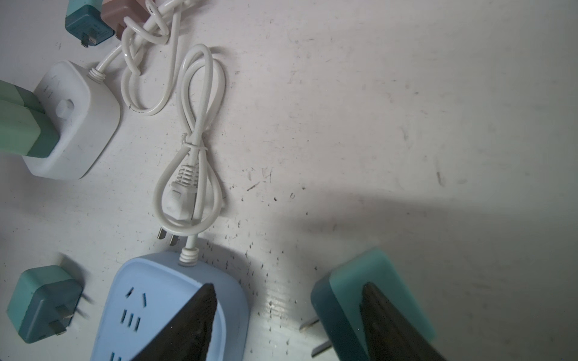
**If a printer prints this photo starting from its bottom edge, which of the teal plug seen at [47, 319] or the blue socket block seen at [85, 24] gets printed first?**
the teal plug

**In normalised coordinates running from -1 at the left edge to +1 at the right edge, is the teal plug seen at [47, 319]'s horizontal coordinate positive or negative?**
negative

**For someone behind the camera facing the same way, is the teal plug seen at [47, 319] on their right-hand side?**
no

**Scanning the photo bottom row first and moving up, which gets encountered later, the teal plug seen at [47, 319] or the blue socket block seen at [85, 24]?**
the blue socket block

